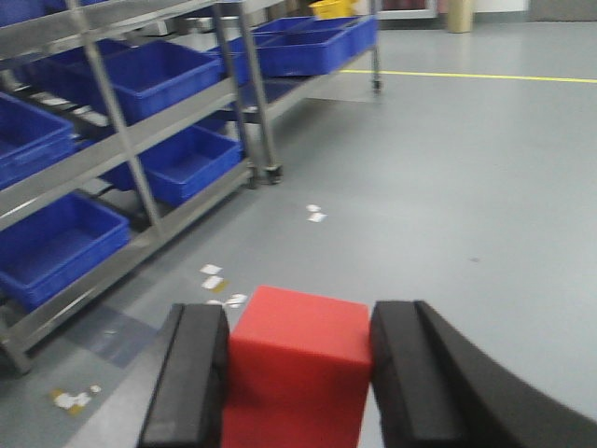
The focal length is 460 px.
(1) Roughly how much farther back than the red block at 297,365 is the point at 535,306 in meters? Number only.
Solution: 1.29
